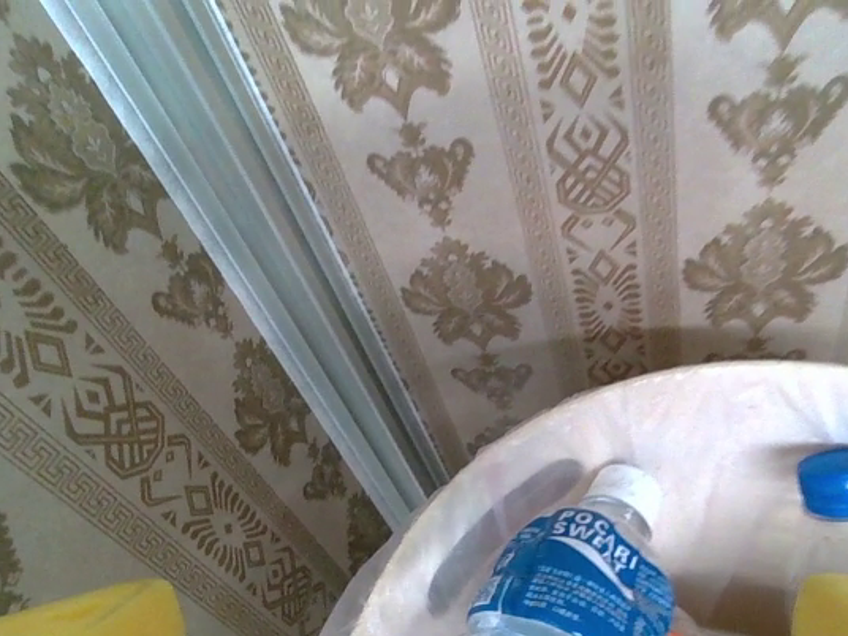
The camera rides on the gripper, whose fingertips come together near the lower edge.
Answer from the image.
**To center the gripper on the bin located at (x=723, y=434), go left or right?
(A) right (B) left**
(A) right

**Is the target, the blue label located at (x=568, y=573), left or right of where the fingers are?
(A) left (B) right**
(B) right

**At what distance from the camera does the bin located at (x=723, y=434) appear?
(A) 52.1 centimeters (B) 25.9 centimeters**
(B) 25.9 centimeters

**how far away is the blue label located at (x=568, y=573) from the camera in this shot
(A) 122.5 centimeters (B) 20.7 centimeters (C) 67.7 centimeters (D) 37.4 centimeters**
(B) 20.7 centimeters

